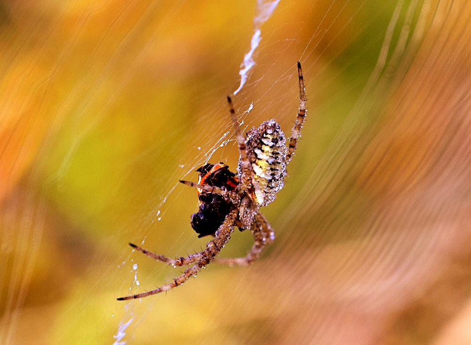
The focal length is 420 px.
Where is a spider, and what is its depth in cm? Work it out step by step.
Location: (238, 196)
Edge pixels: (140, 297), (302, 71)
Size in pixels = sqrt((302 - 140)^2 + (297 - 71)^2) = 278 px
Real size ≈ 3.4 cm
Distance from the camera = focal length * real size / size in pixels = 420 * 3.4 / 278 = 5.1 cm
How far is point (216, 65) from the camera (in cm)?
6.2
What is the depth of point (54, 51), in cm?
4.9
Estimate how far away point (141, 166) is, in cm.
6.2
